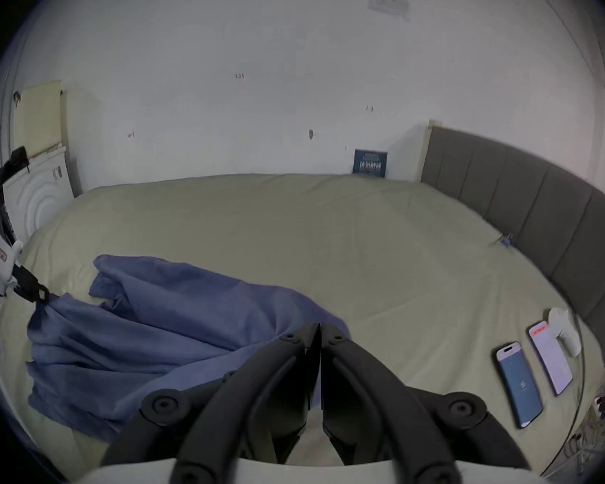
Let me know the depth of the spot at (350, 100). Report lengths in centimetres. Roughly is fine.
77cm

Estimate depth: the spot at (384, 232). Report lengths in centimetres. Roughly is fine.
46cm

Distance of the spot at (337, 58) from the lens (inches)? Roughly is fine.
26in

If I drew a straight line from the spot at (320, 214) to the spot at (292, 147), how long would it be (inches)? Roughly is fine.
20in

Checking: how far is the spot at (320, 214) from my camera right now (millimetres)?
538mm

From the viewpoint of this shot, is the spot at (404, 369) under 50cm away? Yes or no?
yes

